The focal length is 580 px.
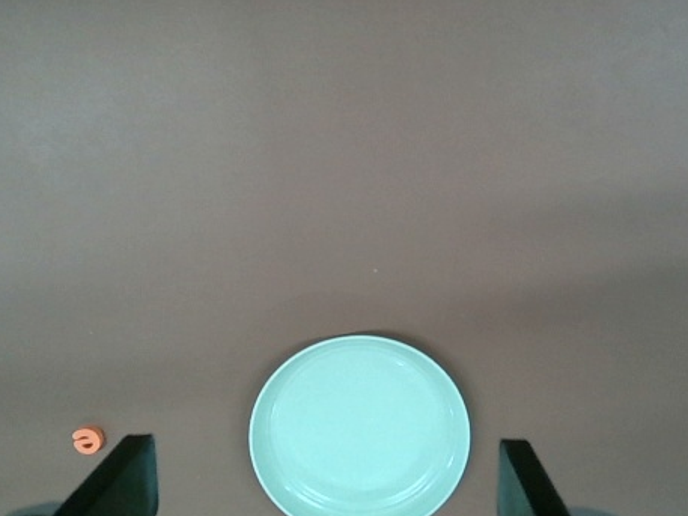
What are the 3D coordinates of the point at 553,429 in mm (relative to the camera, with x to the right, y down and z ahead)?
(197, 161, 542)

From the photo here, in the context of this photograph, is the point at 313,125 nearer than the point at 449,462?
Yes

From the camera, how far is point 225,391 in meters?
0.55

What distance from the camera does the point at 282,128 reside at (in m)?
0.50

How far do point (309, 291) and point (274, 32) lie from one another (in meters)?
0.22

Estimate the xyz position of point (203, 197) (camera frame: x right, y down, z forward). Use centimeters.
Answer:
(-12.2, -5.3, 51.4)

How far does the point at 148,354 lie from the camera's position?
21.49 inches

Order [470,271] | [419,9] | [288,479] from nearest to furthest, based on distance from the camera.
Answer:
[419,9] → [470,271] → [288,479]

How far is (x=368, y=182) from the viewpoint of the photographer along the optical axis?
505 mm

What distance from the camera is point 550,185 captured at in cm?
49.8

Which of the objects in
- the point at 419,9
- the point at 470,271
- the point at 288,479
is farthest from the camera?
the point at 288,479

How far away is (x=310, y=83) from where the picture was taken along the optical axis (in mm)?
490

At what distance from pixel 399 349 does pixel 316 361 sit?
3.01 inches

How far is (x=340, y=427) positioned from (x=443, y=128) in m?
0.29

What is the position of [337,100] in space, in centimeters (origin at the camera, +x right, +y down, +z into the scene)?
(-0.5, -13.4, 49.2)

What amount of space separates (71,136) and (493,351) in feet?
1.37

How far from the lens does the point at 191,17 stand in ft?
1.59

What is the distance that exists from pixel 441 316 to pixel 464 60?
0.734ft

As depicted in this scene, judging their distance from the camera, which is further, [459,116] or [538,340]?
[538,340]

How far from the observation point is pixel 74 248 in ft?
1.74

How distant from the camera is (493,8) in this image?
47.1 cm

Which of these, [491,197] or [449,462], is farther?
[449,462]

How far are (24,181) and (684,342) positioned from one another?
609mm
